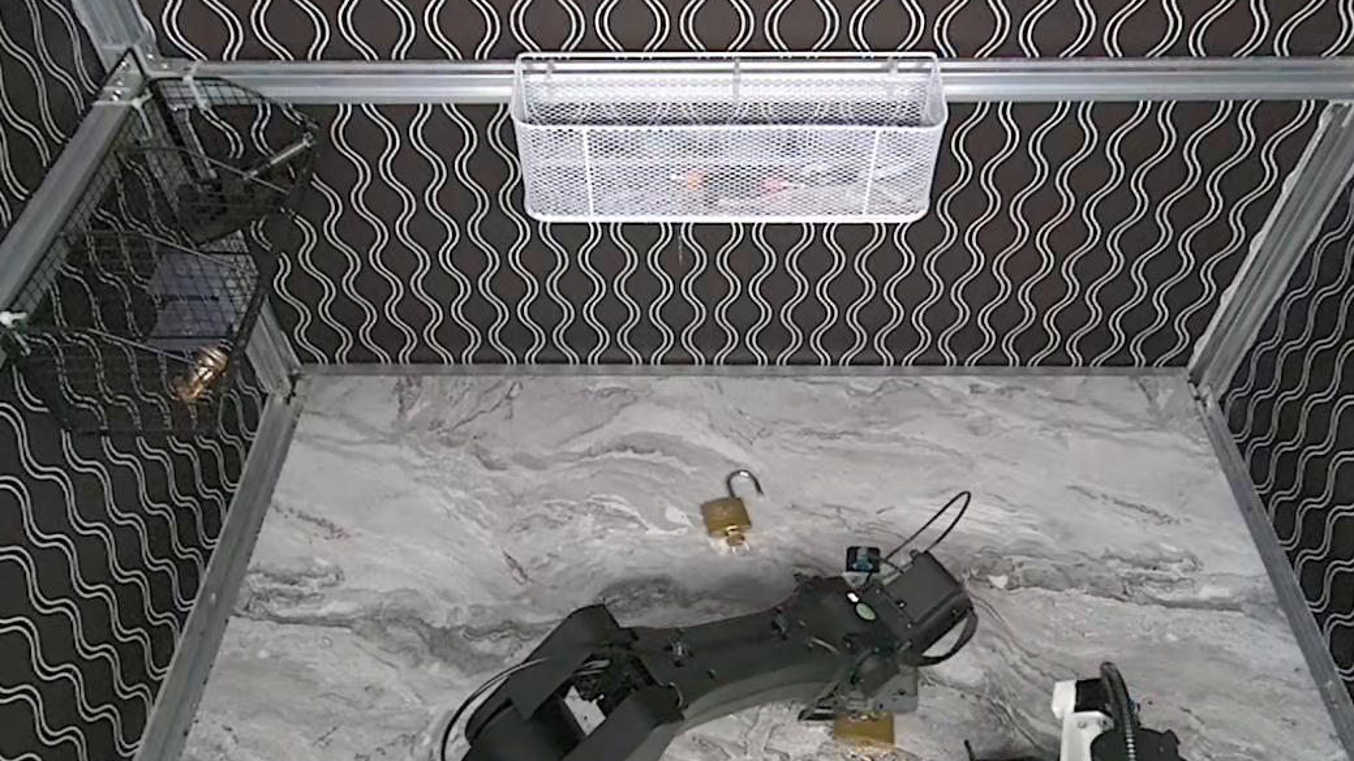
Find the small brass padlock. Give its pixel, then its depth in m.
(727, 521), 1.069 m
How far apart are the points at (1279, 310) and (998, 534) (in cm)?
43.7
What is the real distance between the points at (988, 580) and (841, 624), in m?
0.417
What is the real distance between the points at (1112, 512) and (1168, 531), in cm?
6.1
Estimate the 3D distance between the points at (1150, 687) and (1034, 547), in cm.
18.4
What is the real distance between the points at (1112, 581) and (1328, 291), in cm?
38.9
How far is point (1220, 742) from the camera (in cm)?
92.3
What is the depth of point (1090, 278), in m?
1.171
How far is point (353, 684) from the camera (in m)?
0.967
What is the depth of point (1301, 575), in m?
1.091
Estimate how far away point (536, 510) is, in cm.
109.6
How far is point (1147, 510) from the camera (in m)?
1.097
